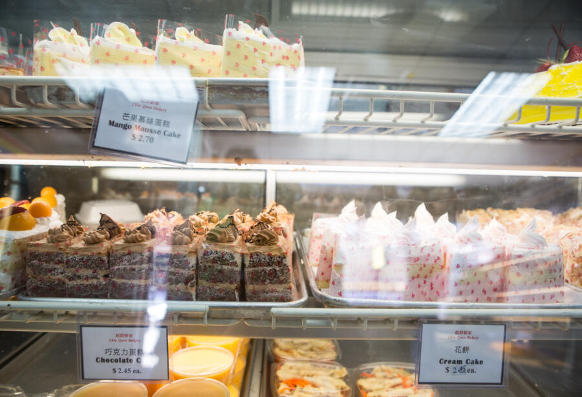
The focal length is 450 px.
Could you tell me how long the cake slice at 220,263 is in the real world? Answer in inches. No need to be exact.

Around 4 inches.

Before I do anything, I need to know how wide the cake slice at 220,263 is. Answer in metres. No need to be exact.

Around 0.05 metres.

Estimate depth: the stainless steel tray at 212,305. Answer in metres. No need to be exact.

Around 0.47 metres.

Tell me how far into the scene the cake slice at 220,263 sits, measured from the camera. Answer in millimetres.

Around 505 millimetres.

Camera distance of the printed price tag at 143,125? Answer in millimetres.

Around 441 millimetres.

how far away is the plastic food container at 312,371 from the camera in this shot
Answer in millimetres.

Around 659 millimetres.

